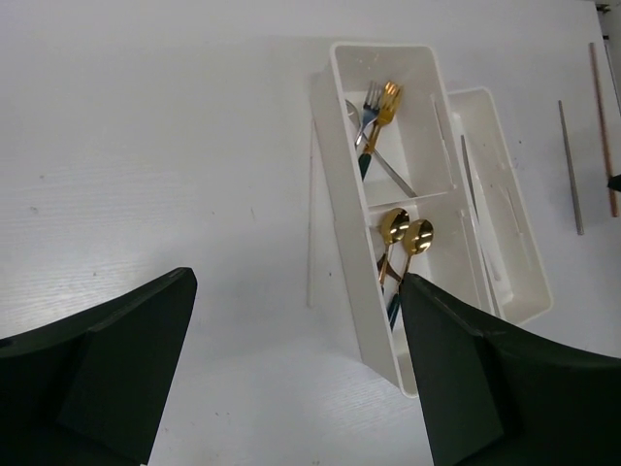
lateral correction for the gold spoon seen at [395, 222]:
right
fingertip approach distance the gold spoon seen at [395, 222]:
22.6 cm
